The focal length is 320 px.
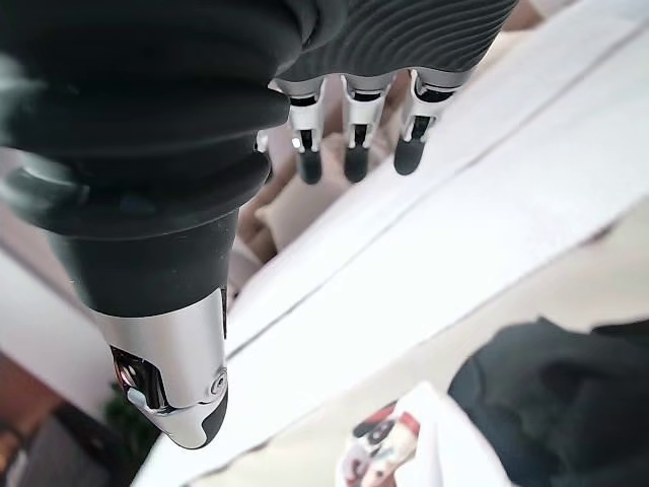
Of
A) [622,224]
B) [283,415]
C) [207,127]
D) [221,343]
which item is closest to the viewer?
[207,127]

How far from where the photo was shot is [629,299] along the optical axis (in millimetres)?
284

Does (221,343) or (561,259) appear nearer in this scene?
(221,343)

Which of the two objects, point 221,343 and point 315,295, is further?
point 315,295

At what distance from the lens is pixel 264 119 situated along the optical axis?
6.3cm

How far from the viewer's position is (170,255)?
67 mm

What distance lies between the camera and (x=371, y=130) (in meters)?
0.160

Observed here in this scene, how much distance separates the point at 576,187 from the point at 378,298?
0.330 metres

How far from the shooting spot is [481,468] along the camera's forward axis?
15.6 centimetres

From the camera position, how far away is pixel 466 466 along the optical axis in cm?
15.7

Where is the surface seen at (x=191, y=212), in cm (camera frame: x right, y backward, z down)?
(-2.2, -6.0, -0.9)

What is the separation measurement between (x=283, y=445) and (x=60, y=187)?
499 millimetres

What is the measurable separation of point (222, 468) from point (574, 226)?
631 millimetres

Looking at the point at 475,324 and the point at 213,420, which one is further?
the point at 475,324

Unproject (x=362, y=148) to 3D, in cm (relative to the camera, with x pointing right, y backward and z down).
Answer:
(2.7, -16.7, -5.7)

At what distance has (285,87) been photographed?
0.115 m

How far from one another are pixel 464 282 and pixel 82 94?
1.581ft

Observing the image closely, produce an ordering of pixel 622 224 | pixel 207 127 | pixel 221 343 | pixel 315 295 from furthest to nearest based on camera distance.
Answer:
pixel 315 295 > pixel 622 224 > pixel 221 343 > pixel 207 127

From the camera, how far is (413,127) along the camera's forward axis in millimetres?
154

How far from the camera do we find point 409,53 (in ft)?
0.301

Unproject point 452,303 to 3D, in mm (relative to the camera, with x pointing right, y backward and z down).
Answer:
(194, -438, 61)

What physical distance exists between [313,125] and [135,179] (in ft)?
0.376

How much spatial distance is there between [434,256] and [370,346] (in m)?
0.197
